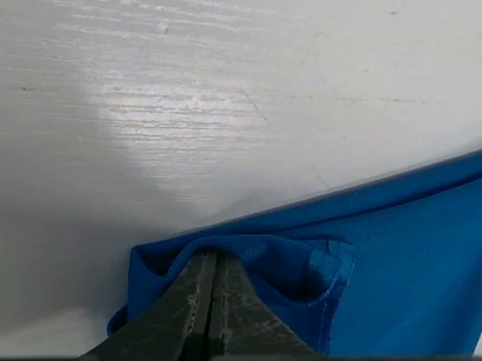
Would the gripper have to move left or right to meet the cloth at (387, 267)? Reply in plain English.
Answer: To bring the tool in line with the cloth at (387, 267), nudge it right.
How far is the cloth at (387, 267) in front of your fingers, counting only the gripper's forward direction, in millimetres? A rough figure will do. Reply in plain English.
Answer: The forward offset of the cloth at (387, 267) from the gripper's fingertips along the tool axis is 26 mm.
